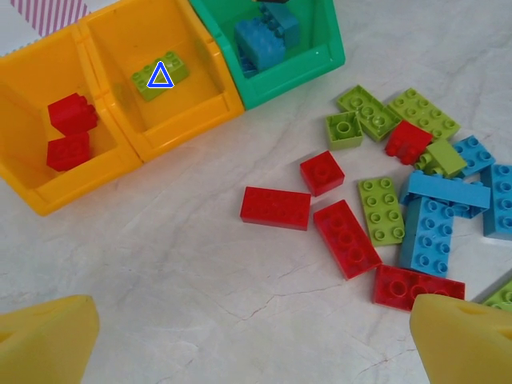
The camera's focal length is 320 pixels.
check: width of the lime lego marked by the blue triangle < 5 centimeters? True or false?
True.

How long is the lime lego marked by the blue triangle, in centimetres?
6.4

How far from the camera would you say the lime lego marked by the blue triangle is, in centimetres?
37.7

